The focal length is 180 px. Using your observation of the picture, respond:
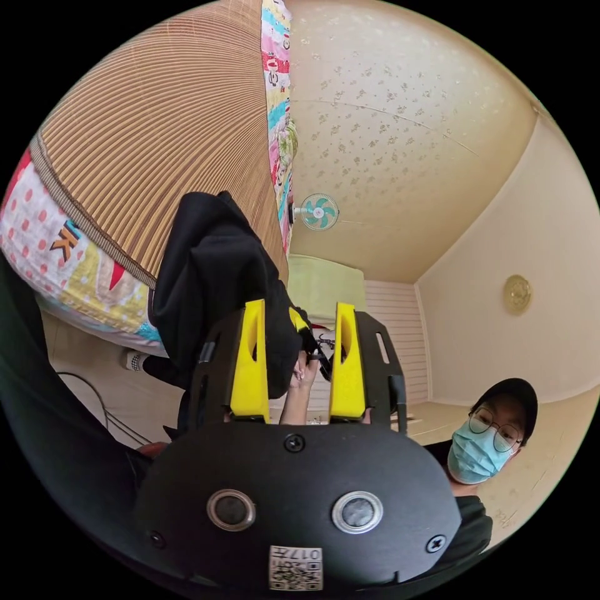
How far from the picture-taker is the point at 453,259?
212.5 centimetres

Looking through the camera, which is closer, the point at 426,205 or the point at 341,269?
the point at 426,205

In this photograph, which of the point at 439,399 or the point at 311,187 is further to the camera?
the point at 439,399

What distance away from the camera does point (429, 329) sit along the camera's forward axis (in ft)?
9.226

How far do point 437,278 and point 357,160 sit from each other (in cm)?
242.4

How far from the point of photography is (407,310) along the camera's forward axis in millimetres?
3054

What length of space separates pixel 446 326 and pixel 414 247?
1417 mm

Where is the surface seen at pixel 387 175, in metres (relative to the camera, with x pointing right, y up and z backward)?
(0.850, 1.319, -1.368)

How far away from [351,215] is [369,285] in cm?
155.6

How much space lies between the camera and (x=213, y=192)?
1.058 feet

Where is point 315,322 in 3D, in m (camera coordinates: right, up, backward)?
(0.184, -0.233, -2.593)

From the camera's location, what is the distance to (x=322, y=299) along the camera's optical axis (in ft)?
8.318

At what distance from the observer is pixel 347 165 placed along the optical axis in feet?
4.364

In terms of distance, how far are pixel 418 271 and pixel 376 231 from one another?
55.23 inches

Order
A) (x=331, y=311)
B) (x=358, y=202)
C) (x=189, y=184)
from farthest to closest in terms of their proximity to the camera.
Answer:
1. (x=331, y=311)
2. (x=358, y=202)
3. (x=189, y=184)

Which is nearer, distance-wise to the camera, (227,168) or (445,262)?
(227,168)

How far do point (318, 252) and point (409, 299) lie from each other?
6.707ft

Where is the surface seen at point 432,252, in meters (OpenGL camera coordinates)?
(2.086, 0.872, -2.320)

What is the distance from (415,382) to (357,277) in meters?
2.138

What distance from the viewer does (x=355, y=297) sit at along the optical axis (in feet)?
8.737

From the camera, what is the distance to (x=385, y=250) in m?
2.443

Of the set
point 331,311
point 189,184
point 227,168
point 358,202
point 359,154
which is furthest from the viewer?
point 331,311

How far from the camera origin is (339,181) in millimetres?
1507
